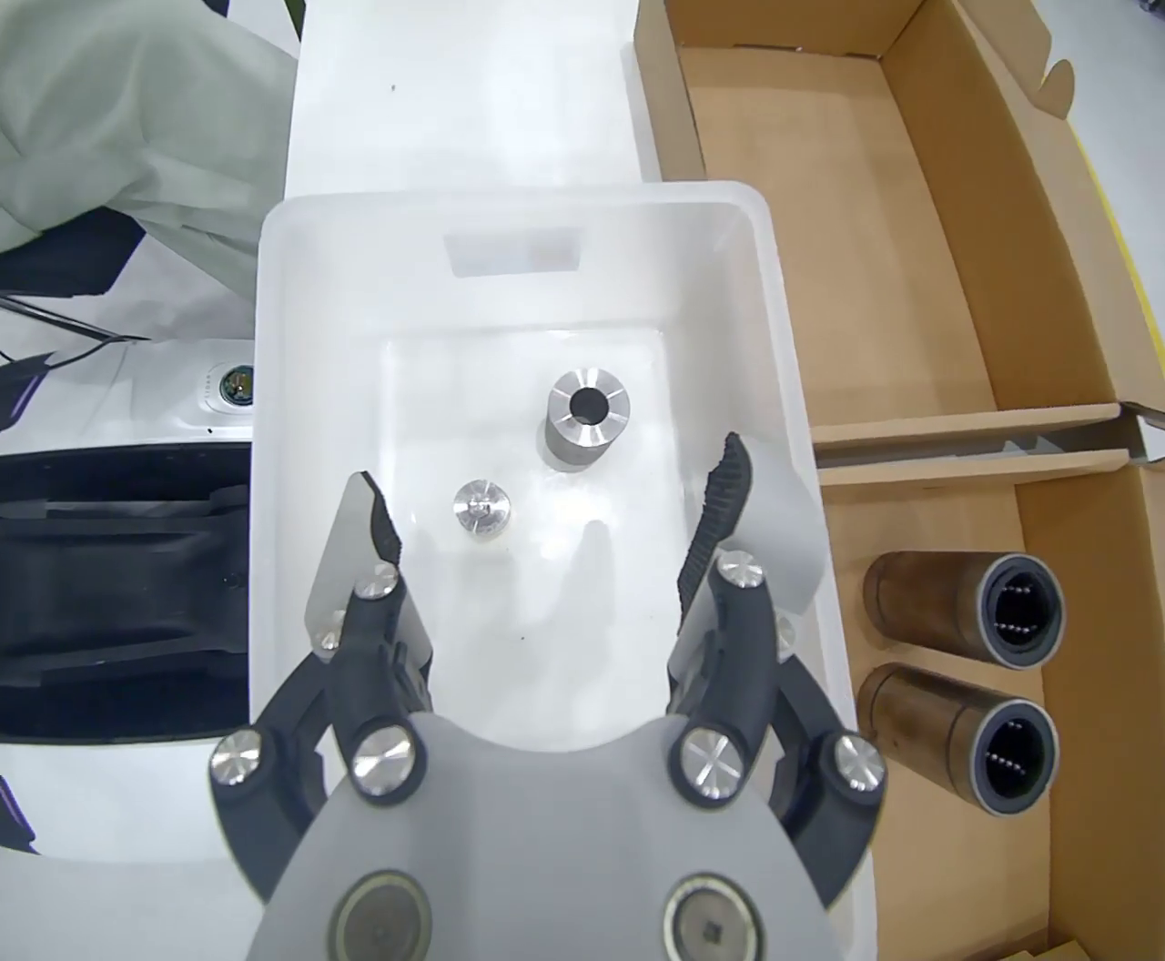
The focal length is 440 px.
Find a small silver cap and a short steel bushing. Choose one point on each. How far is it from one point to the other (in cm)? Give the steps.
Small silver cap: pixel (483, 507), depth ≈ 19.2 cm
Short steel bushing: pixel (589, 425), depth ≈ 20.0 cm
Gap across the image ≈ 5.9 cm
Depth gap = 20.0 - 19.2 = 0.8 cm
Straight-line distance = √(gap across the image² + depth gap²) = √(5.9² + 0.8²) = 6.0 cm
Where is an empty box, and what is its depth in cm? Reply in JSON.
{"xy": [820, 227], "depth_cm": 28.2}
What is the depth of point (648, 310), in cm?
25.3
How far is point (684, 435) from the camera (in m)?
0.249
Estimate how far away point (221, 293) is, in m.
0.852
